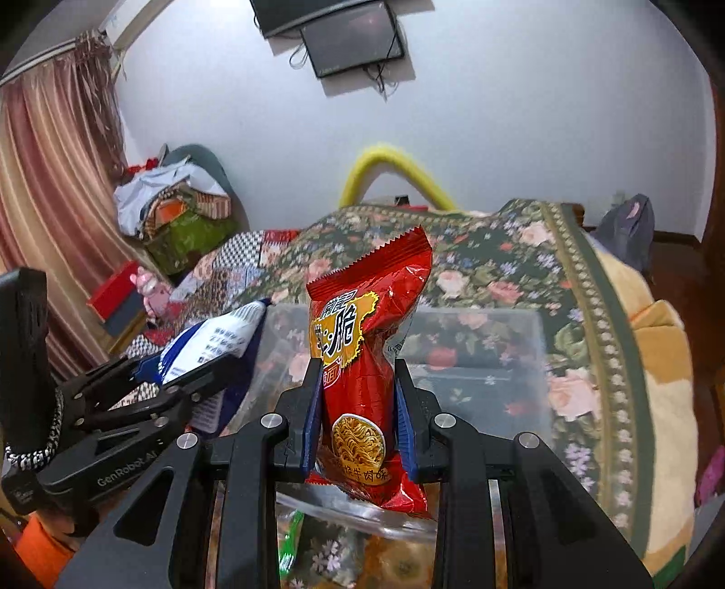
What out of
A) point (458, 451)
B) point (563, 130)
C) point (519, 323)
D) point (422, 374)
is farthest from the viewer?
point (563, 130)

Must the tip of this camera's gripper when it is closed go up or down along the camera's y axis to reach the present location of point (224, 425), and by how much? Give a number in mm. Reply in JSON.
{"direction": "down", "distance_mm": 42}

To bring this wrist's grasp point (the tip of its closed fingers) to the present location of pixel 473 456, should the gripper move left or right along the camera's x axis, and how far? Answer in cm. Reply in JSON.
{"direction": "right", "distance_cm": 3.0}

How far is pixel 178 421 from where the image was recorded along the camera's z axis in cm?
10.1

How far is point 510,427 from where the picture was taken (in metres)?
0.183

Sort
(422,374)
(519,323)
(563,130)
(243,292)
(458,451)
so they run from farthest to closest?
1. (563,130)
2. (243,292)
3. (422,374)
4. (519,323)
5. (458,451)

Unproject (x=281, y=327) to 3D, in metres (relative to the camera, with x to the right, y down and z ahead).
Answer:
(-0.074, 0.027, 0.280)

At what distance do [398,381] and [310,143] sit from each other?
1.399 meters

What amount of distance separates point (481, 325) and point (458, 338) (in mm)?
26

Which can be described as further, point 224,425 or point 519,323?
point 519,323

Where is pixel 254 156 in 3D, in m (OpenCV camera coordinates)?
(-0.544, -0.789, 1.323)

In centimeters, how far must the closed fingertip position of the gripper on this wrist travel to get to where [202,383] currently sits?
8.3

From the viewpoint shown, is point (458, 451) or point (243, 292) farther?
point (243, 292)

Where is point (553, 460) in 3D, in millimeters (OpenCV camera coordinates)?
(54, 43, 52)

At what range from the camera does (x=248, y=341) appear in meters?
0.165

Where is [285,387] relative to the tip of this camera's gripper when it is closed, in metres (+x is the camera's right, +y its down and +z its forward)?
(-0.072, 0.053, 0.147)

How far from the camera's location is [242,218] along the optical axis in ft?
5.364

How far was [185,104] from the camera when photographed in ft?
3.705

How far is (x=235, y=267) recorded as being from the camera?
896 millimetres

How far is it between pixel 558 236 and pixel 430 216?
1.035 ft

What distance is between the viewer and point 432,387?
0.771 feet

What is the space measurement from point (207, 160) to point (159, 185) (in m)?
0.314

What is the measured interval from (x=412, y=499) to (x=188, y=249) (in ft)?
5.112

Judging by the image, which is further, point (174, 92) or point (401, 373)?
point (174, 92)

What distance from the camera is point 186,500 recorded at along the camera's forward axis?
0.143ft

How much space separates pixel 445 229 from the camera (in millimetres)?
531

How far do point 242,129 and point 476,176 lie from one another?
1.223 m
